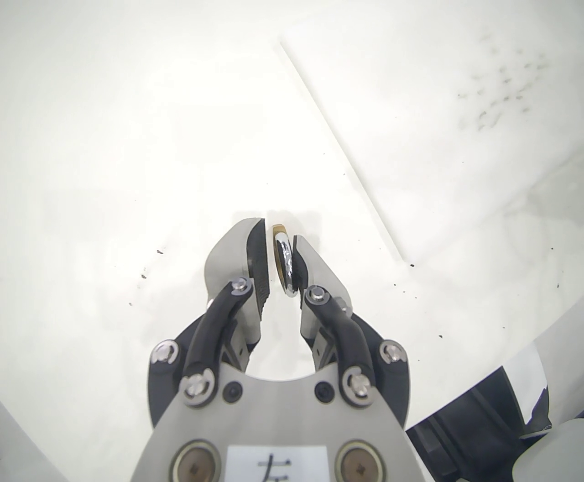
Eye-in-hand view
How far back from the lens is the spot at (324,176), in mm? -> 164 mm
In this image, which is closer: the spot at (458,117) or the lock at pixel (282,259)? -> The lock at pixel (282,259)
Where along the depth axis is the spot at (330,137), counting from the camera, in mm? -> 161 mm
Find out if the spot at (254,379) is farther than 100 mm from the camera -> Nope
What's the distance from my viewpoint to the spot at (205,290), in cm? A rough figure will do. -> 17 cm
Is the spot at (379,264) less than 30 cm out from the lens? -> Yep
